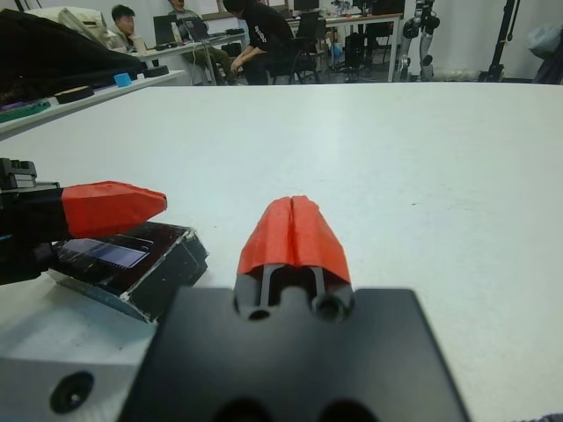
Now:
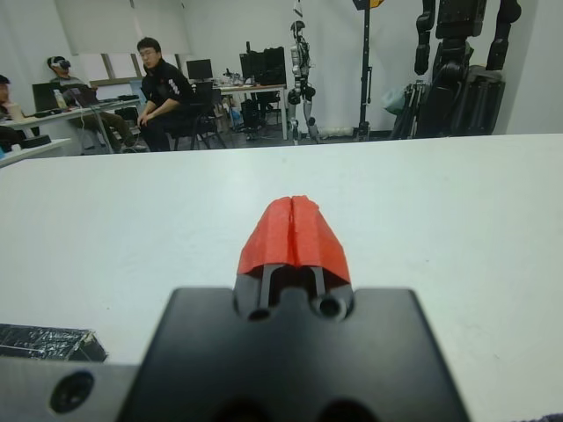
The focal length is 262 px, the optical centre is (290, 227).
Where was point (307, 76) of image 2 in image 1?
[432, 3]
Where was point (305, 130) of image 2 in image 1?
[417, 71]
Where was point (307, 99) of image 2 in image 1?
[427, 32]
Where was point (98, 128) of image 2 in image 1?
[207, 64]
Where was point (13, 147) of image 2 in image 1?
[138, 75]
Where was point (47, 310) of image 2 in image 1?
[164, 216]
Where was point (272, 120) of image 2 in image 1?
[377, 58]
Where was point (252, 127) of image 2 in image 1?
[354, 67]
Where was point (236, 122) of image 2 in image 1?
[336, 60]
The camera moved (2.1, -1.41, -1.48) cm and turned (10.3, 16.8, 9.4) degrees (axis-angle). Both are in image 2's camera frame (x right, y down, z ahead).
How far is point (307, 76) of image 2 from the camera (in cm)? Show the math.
Match in image 1: (432, 3)
Lens distortion: small
Without the rotation = (432, 3) rotated by (-10.3, -16.8, -9.4) degrees = (307, 78)
Disparity in y = 78 − 76 = 2 px, too small to triangulate
Estimated depth ≈ 278.6 cm
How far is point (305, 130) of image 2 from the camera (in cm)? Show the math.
Match in image 1: (417, 71)
Lens distortion: small
Without the rotation = (417, 71) rotated by (-10.3, -16.8, -9.4) degrees = (307, 128)
Disparity in x = 307 − 305 = 2 px, too small to triangulate
Estimated depth ≈ 320.6 cm
